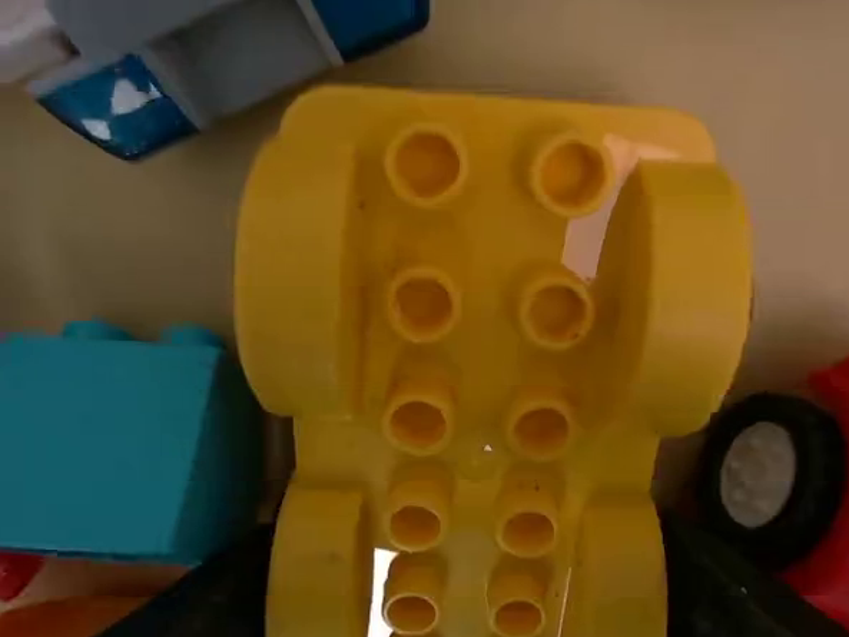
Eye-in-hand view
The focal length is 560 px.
### The gripper needs to line up with the block near column 106, row 445; what side-to-side move does that take?
(a) 0.051 m to the right (b) 0.051 m to the left
b

### In the end effector frame, what up/down move lines me up with the block near column 106, row 445?
(a) 0.027 m down (b) 0.027 m up
b

### Estimate the distance between the camera and the block near column 106, row 445.
(a) 0.037 m (b) 0.018 m (c) 0.008 m (d) 0.077 m
d

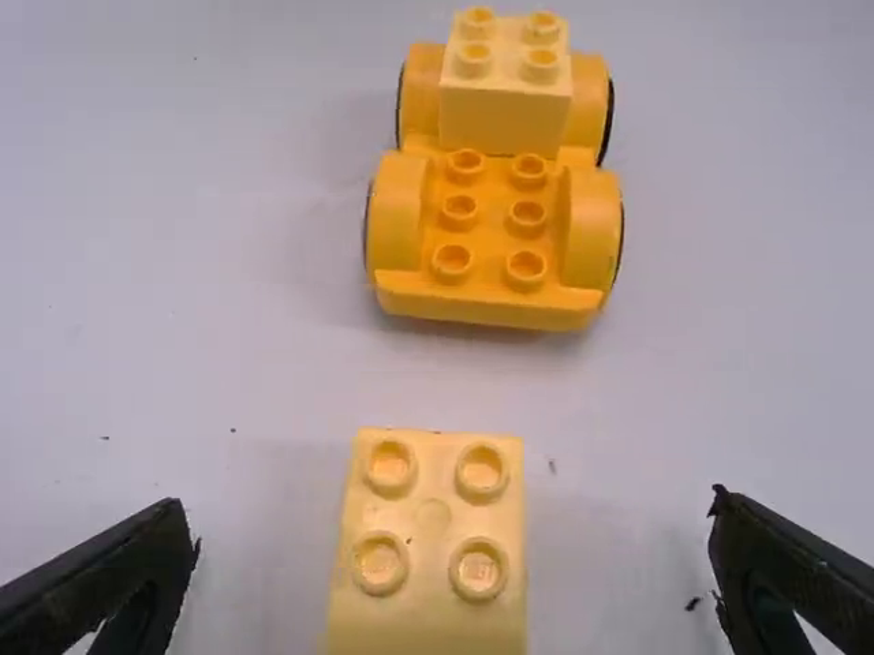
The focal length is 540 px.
### The gripper needs to line up with the loose yellow block near column 430, row 616; what side-to-side move does that take? Answer in meters.
0.003 m to the left.

### In the end effector frame, what up/down move lines me up with the loose yellow block near column 430, row 616? Answer in meters.
0.005 m down.

### Estimate the distance between the camera and the loose yellow block near column 430, row 616.
(a) 0.084 m (b) 0.330 m (c) 0.655 m (d) 0.167 m
a

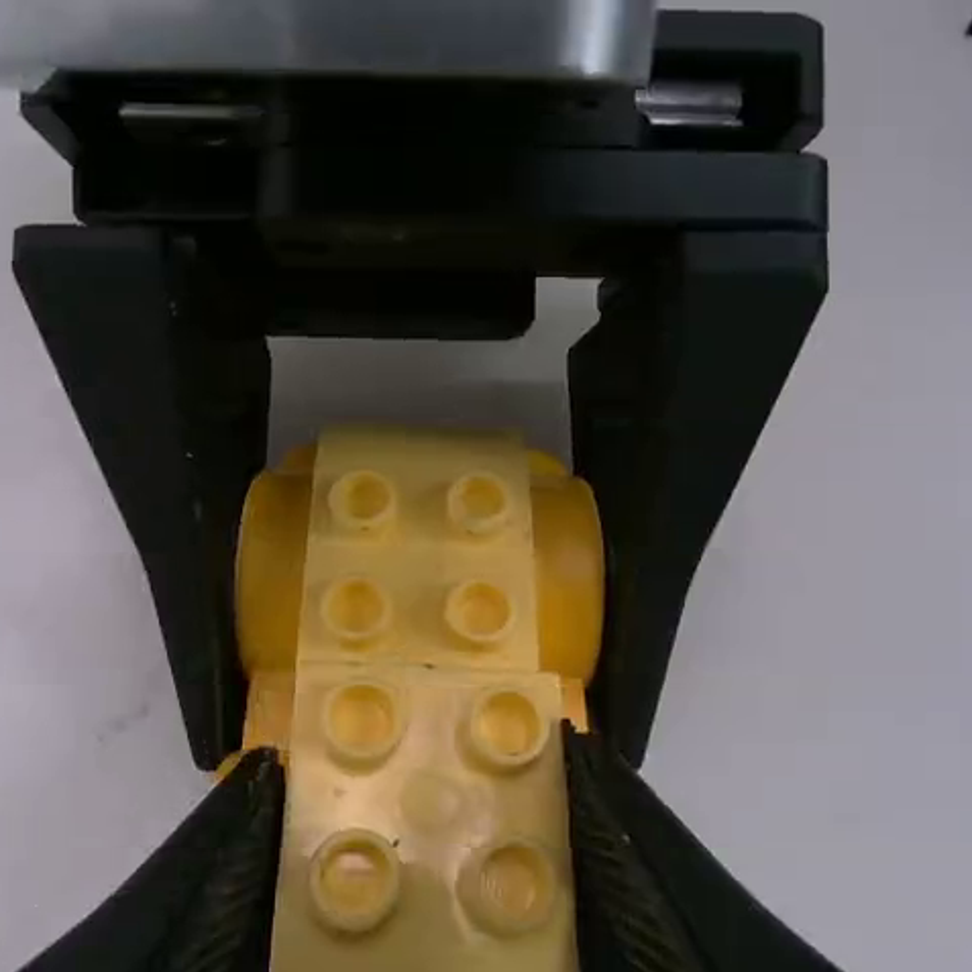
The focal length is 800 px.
### In the end effector frame, what up/down move lines me up with the yellow assembly near column 426, row 675? Answer in meters.
0.013 m up.

### Estimate the distance between the camera and the yellow assembly near column 426, row 675.
(a) 0.189 m (b) 0.093 m
b

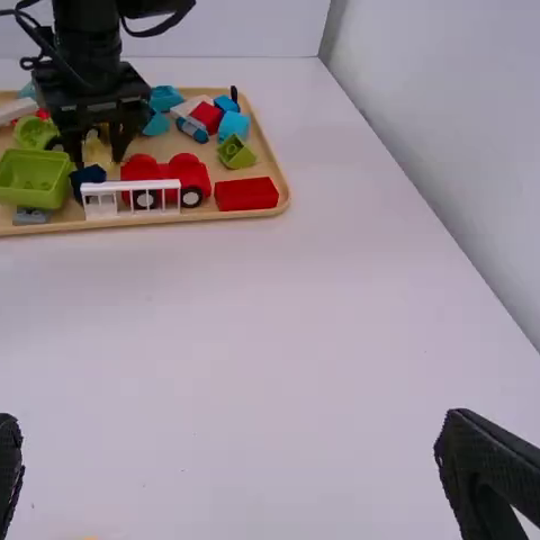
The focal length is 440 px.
### Estimate the distance between the camera and the red brick near column 248, row 195.
(a) 0.234 m (b) 0.474 m
b

